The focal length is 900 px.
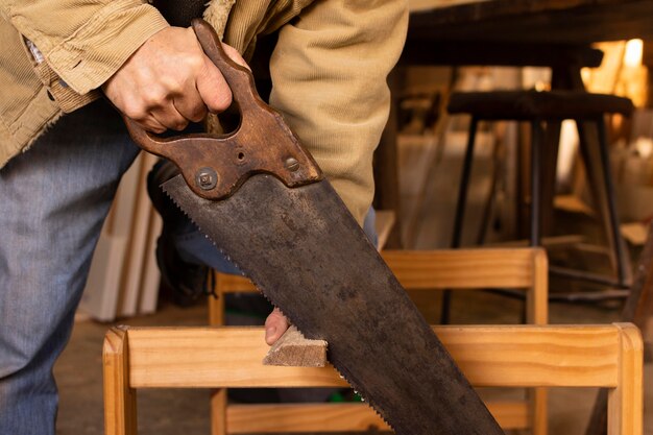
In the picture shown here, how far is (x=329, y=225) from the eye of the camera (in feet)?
3.49

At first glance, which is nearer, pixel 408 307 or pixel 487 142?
pixel 408 307

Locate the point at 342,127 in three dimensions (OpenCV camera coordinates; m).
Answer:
(0.02, -0.12, 1.20)

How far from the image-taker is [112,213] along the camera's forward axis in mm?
3213

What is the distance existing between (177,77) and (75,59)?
137 mm

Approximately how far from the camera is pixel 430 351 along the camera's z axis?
1065mm

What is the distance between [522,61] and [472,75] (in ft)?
12.1

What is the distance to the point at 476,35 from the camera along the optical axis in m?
2.82

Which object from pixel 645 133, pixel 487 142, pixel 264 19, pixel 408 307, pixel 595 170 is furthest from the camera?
pixel 645 133

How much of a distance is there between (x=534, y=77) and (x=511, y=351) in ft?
17.1

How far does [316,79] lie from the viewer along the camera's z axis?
122 cm

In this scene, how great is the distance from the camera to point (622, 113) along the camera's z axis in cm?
288

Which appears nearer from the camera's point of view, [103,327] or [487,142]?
[103,327]

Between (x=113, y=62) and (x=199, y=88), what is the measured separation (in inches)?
4.4

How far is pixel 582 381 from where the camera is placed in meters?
1.08

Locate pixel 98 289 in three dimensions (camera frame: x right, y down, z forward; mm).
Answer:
(-818, 258, 3230)

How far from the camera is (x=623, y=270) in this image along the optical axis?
3043 millimetres

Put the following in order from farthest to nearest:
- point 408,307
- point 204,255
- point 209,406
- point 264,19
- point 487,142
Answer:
1. point 487,142
2. point 209,406
3. point 204,255
4. point 264,19
5. point 408,307

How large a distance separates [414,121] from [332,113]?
5182 millimetres

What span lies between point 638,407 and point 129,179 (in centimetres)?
239

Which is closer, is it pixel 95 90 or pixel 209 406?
pixel 95 90

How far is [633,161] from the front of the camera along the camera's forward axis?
5.61 metres

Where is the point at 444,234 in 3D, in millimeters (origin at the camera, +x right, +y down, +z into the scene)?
(524, 74, 3986)
